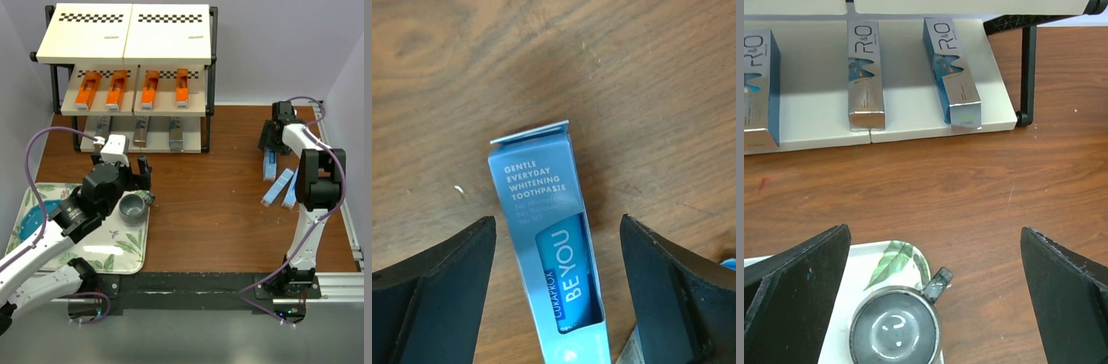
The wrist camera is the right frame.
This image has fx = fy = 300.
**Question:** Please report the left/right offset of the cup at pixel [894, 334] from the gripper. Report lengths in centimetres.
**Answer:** 5.5 to the left

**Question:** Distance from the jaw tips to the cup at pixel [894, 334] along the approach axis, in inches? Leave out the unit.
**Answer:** 0.6

